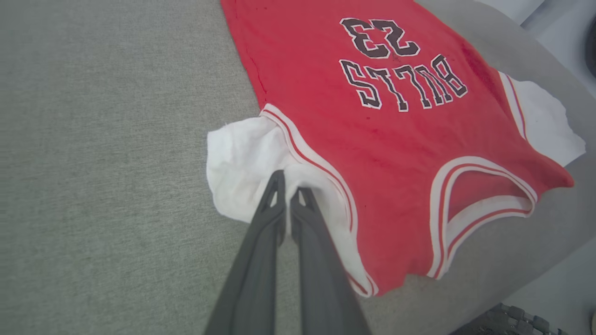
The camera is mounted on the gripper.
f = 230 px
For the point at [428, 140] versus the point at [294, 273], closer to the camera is the point at [294, 273].
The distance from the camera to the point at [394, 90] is 240 millimeters.
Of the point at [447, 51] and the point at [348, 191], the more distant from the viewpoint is the point at [447, 51].
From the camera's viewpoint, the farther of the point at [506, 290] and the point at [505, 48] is the point at [505, 48].
